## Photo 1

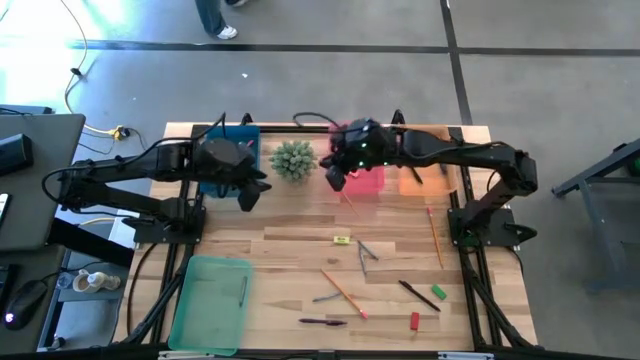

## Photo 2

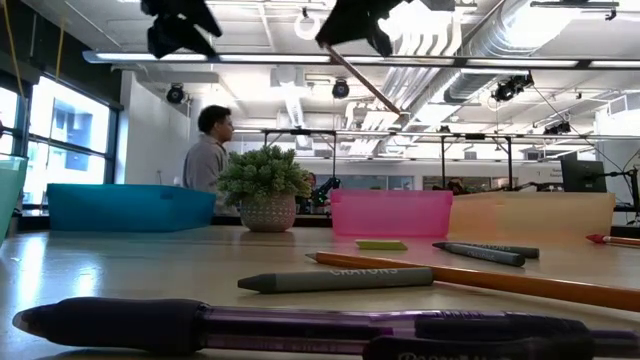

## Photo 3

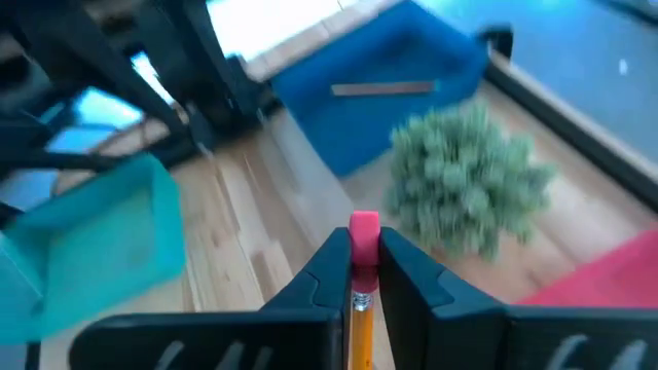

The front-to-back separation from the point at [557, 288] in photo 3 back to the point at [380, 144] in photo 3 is 14.6 cm.
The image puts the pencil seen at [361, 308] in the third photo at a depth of 10.2 cm.
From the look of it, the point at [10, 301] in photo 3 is 44.9 cm from the camera.
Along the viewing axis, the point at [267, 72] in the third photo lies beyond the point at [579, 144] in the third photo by 24.3 cm.
